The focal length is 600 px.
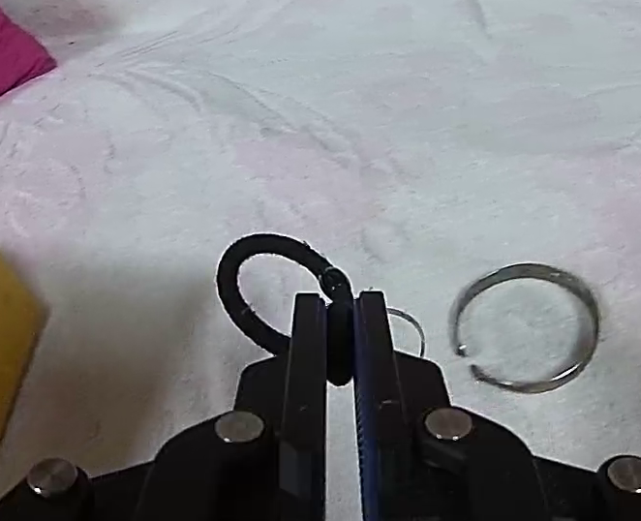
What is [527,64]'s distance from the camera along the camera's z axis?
35.9 cm

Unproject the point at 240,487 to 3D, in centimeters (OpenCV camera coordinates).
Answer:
(-1.1, 3.2, 7.9)

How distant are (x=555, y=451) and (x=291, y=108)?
0.789 feet

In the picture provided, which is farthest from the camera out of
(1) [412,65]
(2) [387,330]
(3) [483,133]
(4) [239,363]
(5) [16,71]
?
(5) [16,71]

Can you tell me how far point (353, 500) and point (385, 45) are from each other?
312 mm

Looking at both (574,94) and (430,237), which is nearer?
(430,237)

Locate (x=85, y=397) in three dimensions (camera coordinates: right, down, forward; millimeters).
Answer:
(-91, 56, 218)

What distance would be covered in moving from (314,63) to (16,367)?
0.896 ft

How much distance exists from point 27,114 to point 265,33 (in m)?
0.189

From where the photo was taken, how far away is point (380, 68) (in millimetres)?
371

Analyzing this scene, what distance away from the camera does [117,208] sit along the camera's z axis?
0.953 ft

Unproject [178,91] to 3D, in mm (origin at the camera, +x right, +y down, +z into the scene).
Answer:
(-91, -105, 359)

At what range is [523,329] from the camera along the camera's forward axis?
0.232 m

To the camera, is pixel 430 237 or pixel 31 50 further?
pixel 31 50

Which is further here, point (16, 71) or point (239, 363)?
point (16, 71)

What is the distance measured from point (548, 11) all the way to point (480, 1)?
2.23 inches

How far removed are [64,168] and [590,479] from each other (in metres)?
0.318

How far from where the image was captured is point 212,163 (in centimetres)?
30.7

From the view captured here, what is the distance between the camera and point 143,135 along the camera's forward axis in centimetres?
33.2

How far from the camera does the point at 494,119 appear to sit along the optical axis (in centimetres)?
31.8

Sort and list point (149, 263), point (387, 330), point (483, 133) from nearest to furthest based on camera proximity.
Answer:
point (387, 330)
point (149, 263)
point (483, 133)

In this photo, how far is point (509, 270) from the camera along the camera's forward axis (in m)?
0.251

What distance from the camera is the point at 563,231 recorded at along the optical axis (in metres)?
0.259
